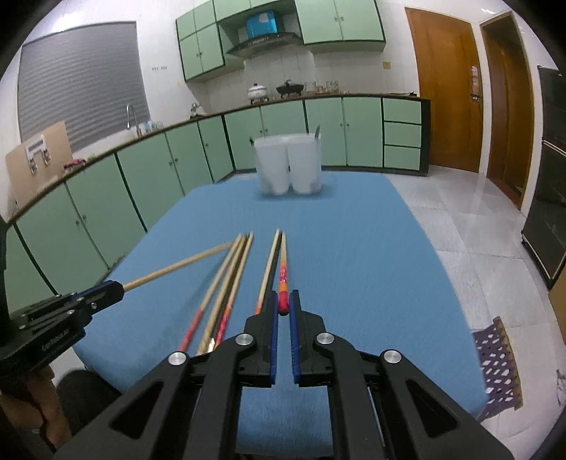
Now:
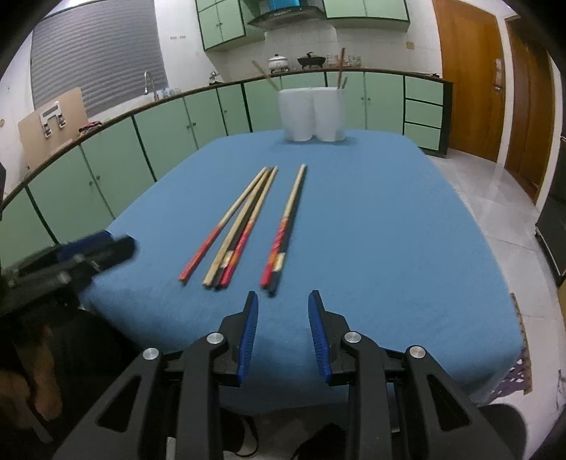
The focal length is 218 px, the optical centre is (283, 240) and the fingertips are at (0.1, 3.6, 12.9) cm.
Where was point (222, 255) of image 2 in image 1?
[206, 343]
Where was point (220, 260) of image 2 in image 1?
[204, 348]
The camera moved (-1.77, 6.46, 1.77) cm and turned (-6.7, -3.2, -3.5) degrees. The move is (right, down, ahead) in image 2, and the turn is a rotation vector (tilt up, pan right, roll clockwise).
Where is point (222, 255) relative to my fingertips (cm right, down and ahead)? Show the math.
In image 1: (206, 343)
Lens distortion: too large to triangulate
Depth ≈ 19.7 cm
Right of the camera ≈ -5.7 cm
Down from the camera ≈ 1.4 cm
Offset = (right, down, depth) - fingertips = (-5.7, 1.4, 19.7) - (0.1, 3.6, 12.9) = (-5.8, -2.2, 6.8) cm
If I closed now, would that point be between the fingertips? no
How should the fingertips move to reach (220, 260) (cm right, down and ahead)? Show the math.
In image 1: (204, 348)
Lens distortion: too large to triangulate
Depth ≈ 19.2 cm
Right of the camera ≈ -5.8 cm
Down from the camera ≈ 1.8 cm
Offset = (right, down, depth) - fingertips = (-5.8, 1.8, 19.2) - (0.1, 3.6, 12.9) = (-5.9, -1.8, 6.3) cm
If I closed now, would that point be between the fingertips? no
